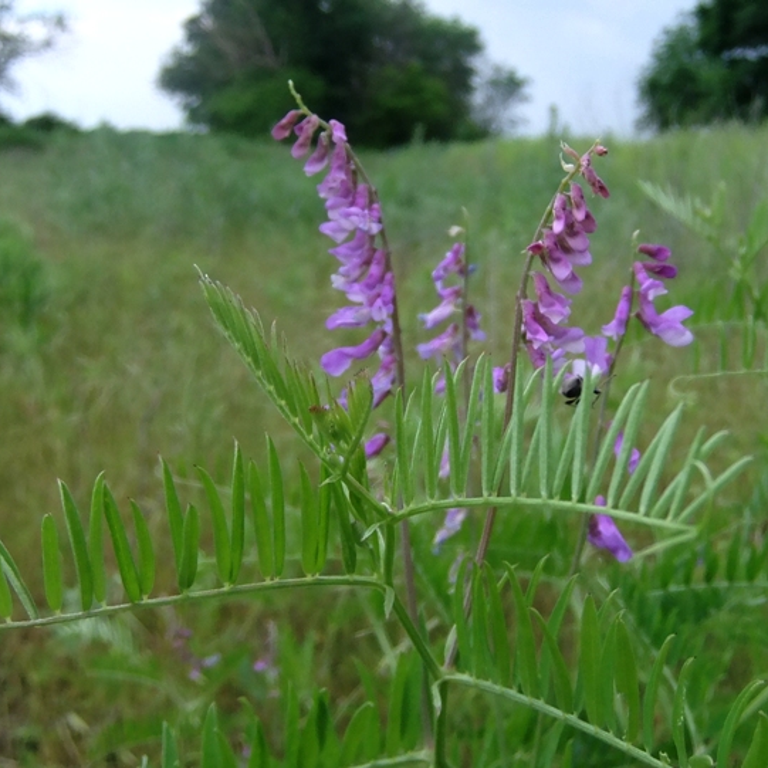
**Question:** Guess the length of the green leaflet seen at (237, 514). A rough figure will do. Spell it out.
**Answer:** Twenty-one millimetres.

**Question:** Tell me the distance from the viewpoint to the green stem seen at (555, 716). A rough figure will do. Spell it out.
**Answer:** One hundred sixty-one millimetres.

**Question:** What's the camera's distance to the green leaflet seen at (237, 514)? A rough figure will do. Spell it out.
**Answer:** One hundred fifty-six millimetres.

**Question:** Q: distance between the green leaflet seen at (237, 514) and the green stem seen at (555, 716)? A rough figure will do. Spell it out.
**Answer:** Fifty-seven millimetres.

